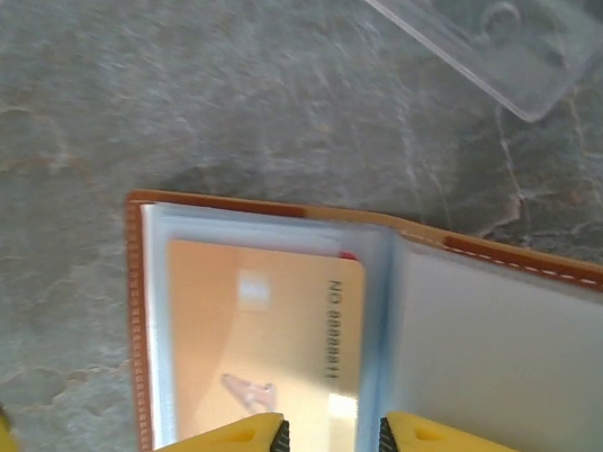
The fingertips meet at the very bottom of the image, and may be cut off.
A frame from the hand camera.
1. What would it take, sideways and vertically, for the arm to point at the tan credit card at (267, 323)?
17 mm to the left and 13 mm up
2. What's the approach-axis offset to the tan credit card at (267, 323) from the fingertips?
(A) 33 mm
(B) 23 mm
B
